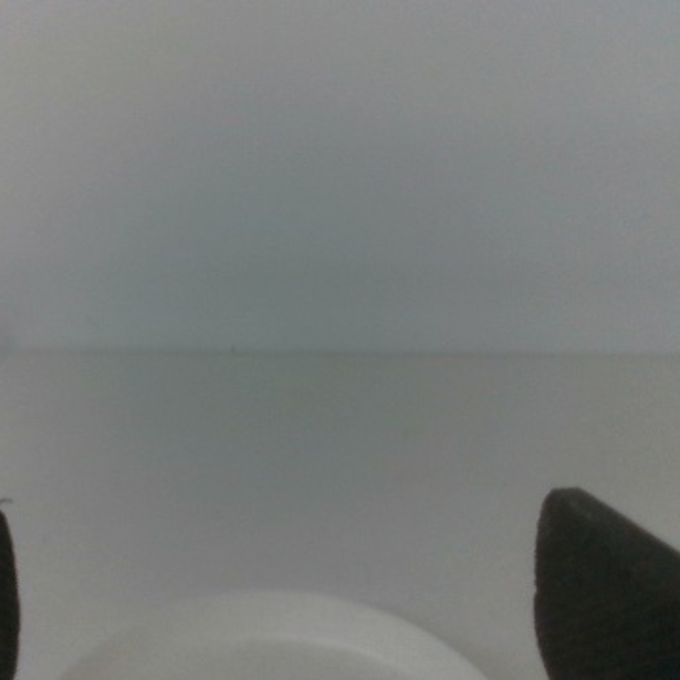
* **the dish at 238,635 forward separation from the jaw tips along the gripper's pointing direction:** 20 cm
